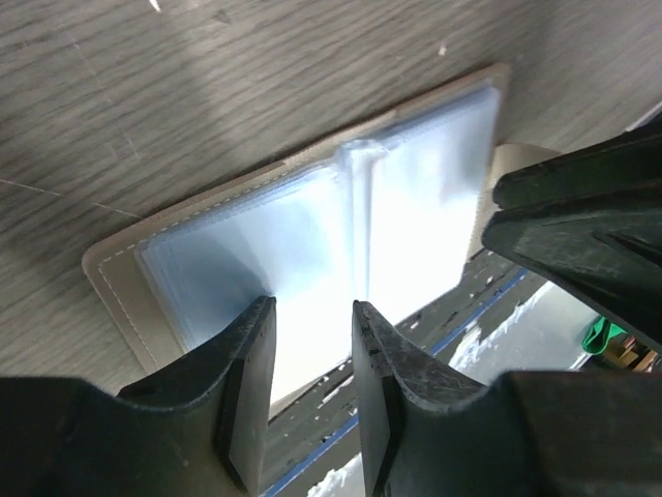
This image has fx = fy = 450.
[request] Judge whether the surface at (528, 251) lies more than 300 millimeters away from the camera. (Y/N)
[reply] N
[request] Judge whether the surface at (647, 262) lies more than 87 millimeters away from the camera. (Y/N)
[reply] Y
[request] Judge whether the surface at (280, 434) lies more than 100 millimeters away from the camera. (Y/N)
[reply] Y
[request] Judge whether the surface at (638, 38) lies more than 400 millimeters away from the camera. (Y/N)
[reply] N
[request] Judge whether the surface at (625, 39) lies more than 100 millimeters away from the camera. (Y/N)
[reply] Y
